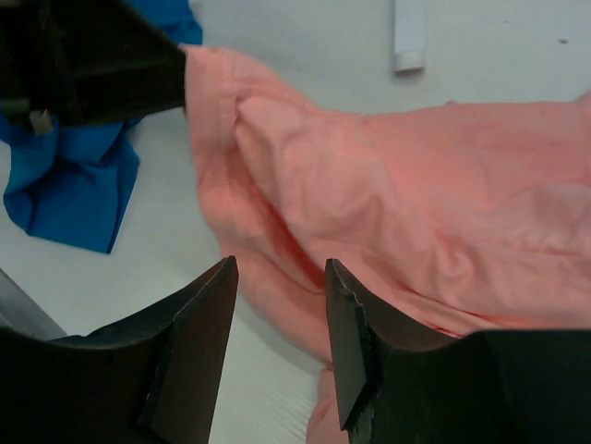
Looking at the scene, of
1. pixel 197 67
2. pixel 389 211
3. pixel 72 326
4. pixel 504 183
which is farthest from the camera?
pixel 72 326

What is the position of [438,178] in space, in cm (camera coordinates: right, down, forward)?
(10.9, -3.7, 27.6)

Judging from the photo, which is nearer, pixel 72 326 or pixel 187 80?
pixel 187 80

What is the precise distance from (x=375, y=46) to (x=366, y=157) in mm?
199

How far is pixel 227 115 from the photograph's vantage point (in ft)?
0.688

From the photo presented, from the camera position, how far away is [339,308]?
0.352ft

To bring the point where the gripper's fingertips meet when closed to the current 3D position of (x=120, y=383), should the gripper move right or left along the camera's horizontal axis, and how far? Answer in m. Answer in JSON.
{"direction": "left", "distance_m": 0.019}

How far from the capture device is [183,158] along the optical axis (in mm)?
381

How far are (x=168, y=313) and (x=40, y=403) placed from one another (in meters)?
0.051

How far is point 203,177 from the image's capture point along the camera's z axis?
0.756 ft

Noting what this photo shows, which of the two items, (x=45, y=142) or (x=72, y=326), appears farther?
(x=45, y=142)

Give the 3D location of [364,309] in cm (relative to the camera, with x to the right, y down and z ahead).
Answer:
(1.8, 2.1, 9.5)

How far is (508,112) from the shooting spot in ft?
0.957

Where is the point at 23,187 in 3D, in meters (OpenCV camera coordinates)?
(-0.289, -0.043, 0.380)

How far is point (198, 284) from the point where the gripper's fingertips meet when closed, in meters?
0.043

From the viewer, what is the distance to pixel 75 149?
374 mm

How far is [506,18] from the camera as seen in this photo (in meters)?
0.359

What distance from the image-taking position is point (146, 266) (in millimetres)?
346

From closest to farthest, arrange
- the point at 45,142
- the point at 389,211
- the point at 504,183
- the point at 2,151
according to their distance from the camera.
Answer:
the point at 389,211 → the point at 504,183 → the point at 45,142 → the point at 2,151

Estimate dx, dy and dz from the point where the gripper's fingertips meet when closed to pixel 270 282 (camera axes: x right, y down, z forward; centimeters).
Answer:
(-1.3, 2.5, 12.1)

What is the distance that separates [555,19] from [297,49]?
0.836 feet

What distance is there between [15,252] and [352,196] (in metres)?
0.374

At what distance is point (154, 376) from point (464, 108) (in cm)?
31.4

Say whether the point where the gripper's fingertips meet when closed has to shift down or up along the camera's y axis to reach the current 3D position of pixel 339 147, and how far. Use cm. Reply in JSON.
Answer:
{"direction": "up", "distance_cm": 6.8}

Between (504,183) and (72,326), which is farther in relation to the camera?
(72,326)

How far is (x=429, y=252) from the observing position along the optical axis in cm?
22.8
